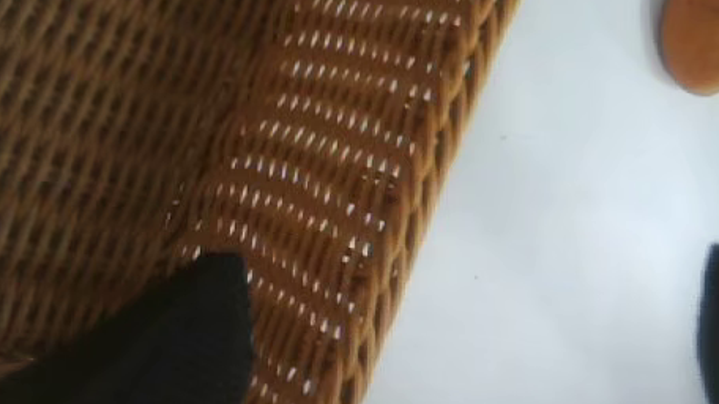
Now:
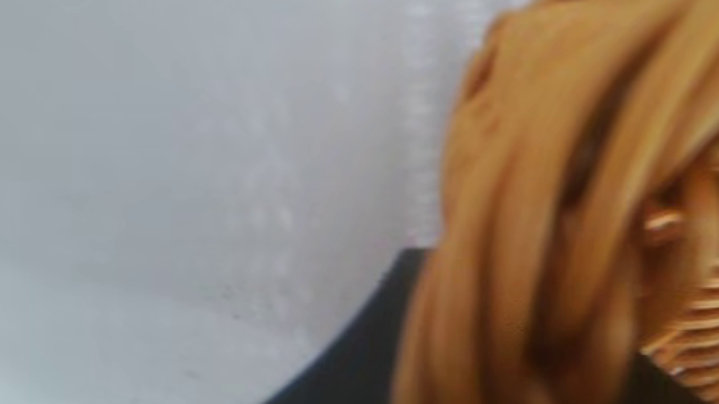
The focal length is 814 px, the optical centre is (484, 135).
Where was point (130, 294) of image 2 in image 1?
out of view
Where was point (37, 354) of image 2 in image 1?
out of view
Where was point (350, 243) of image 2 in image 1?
out of view
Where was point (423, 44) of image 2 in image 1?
out of view
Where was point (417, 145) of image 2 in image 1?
out of view
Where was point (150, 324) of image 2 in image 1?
out of view
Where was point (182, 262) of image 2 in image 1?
out of view
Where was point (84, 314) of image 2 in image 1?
out of view
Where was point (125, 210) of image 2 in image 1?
out of view
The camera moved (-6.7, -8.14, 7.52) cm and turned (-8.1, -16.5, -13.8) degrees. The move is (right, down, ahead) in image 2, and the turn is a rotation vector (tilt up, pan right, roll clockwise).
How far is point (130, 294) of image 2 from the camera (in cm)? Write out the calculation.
Same point in image 1: out of view, so can't triangulate
Depth ≈ 17.1 cm
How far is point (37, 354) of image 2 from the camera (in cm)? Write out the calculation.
Same point in image 1: out of view, so can't triangulate
Depth ≈ 16.9 cm
